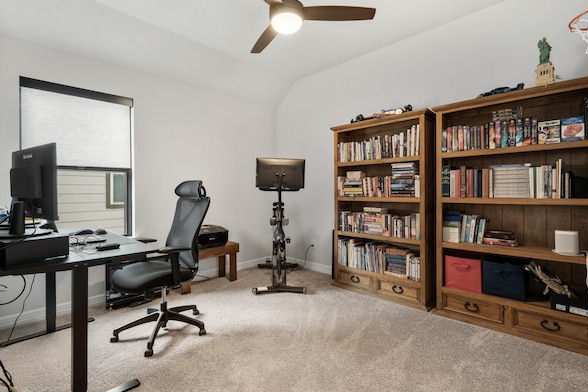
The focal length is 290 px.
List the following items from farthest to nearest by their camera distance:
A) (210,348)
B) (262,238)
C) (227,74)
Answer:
(262,238)
(227,74)
(210,348)

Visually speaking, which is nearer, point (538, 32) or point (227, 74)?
point (538, 32)

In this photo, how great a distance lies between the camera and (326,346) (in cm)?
214

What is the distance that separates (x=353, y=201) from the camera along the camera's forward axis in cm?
372

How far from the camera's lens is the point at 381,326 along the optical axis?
2.46 meters

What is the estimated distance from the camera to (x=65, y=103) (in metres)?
2.79

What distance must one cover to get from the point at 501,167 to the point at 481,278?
95 centimetres

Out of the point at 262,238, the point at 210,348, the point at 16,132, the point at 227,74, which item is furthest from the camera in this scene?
the point at 262,238

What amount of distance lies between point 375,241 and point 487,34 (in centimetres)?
232

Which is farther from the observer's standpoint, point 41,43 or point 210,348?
point 41,43

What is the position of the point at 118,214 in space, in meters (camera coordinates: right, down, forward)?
(-2.01, 0.21, 3.29)

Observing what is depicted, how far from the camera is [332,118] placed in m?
3.99

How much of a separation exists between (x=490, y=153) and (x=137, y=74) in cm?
361

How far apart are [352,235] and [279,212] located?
2.89 feet

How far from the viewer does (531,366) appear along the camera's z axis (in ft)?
6.27

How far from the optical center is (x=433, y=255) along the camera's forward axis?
117 inches

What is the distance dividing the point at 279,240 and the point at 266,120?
2103 mm

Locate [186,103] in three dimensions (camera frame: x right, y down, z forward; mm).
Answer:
(-1357, -1164, 3646)

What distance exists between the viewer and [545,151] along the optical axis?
8.15 feet

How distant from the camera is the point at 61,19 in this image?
250 cm

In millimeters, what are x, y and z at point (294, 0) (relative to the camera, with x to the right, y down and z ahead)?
(1, -1299, 1943)

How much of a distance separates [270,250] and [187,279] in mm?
2428

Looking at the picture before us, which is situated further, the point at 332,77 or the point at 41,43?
the point at 332,77
